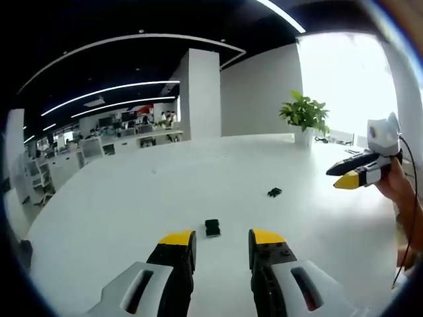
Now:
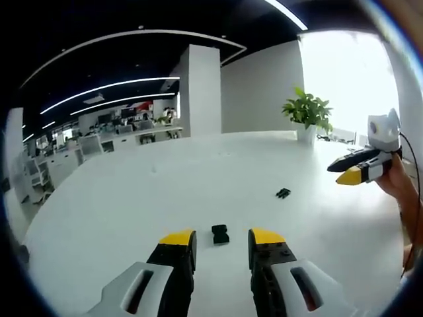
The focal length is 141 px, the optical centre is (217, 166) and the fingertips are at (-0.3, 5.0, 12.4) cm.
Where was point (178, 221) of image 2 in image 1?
[177, 221]
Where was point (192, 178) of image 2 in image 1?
[190, 179]
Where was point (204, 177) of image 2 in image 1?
[202, 179]
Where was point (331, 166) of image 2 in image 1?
[330, 169]
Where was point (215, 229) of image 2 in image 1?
[208, 223]
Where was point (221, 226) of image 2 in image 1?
[213, 221]
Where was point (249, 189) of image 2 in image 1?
[245, 190]
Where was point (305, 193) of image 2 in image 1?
[303, 195]
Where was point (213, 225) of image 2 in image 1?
[206, 220]
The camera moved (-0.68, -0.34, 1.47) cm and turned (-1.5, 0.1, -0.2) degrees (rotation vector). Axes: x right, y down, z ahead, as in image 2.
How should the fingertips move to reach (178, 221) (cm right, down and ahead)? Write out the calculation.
In image 1: (177, 221)
Lens distortion: small
Corrected for the turn = (177, 221) rotated by (1.5, -0.1, 0.2) degrees = (177, 217)
Shift in y = 217 - 221 = -4 px, too small to triangulate
Estimated depth ≈ 19.5 cm
Right of the camera ≈ -5.9 cm
Down from the camera ≈ 8.4 cm
Offset = (right, down, depth) - fingertips = (-5.9, 8.4, 19.5) - (-0.3, 5.0, 12.4) = (-5.6, 3.4, 7.1) cm
Is that point where the fingertips would close? no
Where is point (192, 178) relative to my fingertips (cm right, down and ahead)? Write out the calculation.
In image 1: (190, 179)
Lens distortion: small
Corrected for the turn = (190, 179) rotated by (1.5, -0.1, 0.2) degrees = (190, 175)
Shift in y = 175 - 178 = -3 px, too small to triangulate
Estimated depth ≈ 33.7 cm
Right of the camera ≈ -6.3 cm
Down from the camera ≈ 3.0 cm
Offset = (right, down, depth) - fingertips = (-6.3, 3.0, 33.7) - (-0.3, 5.0, 12.4) = (-6.0, -2.0, 21.3) cm
Is that point where the fingertips would close? no
